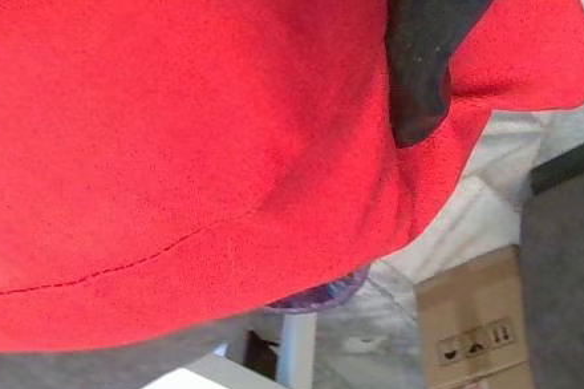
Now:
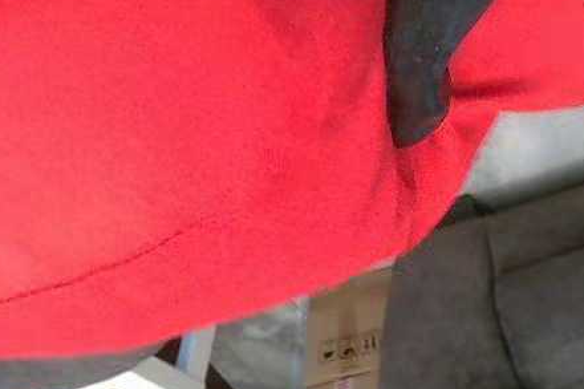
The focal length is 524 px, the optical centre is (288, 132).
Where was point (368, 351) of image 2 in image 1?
[500, 344]
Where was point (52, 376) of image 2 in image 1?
[128, 352]
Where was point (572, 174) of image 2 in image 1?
out of view
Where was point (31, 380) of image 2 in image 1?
[102, 361]
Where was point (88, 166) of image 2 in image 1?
moved
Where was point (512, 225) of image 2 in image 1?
out of view
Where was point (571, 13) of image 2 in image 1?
moved
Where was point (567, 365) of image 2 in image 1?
out of view
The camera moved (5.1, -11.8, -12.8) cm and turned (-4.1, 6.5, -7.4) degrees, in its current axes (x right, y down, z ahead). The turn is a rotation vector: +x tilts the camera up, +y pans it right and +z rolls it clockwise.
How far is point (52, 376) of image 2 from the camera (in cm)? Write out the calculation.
Same point in image 1: (128, 352)
Lens distortion: small
Without the rotation = (128, 352) rotated by (4.1, -6.5, 7.4) degrees = (40, 291)
Parallax in y = 291 - 376 = -85 px
Pixels from centre = 291 - 132 = 159 px
Depth = (focal length * move down - pixels from centre * move ahead) / parallax = (524 * (-11.8) - 159 * (-12.8)) / (-85) = (-6183.2 - (-2035.2)) / (-85) = -4148 / (-85) = 48.8 cm
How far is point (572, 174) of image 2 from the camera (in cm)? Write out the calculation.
Same point in image 1: out of view, so can't triangulate
Estimated depth: about 97.1 cm
